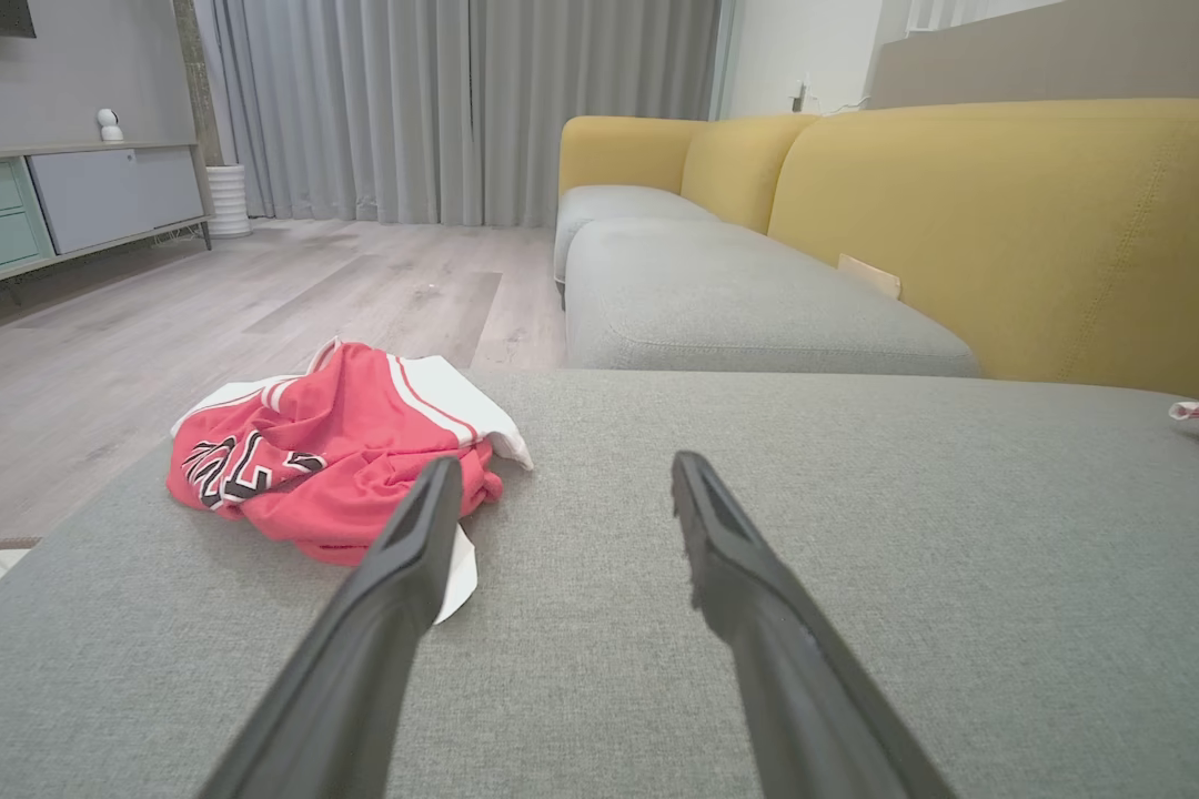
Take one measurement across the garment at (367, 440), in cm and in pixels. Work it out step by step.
Actual span ≈ 17.7 cm
Opposite edges: (211, 510), (478, 391)
Span in pixels = √((478 − 211)² + (510 − 391)²) = 292 px
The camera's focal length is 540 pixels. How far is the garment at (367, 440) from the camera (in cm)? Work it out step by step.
Depth = focal length × actual span ÷ span in pixels = 540 × 17.7 ÷ 292 = 32.7 cm
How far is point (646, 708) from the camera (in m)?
0.217
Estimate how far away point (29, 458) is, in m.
1.015
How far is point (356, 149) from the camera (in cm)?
353.9
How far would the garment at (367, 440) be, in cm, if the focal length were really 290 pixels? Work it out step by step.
Depth = focal length × actual span ÷ span in pixels = 290 × 17.7 ÷ 292 = 17.6 cm
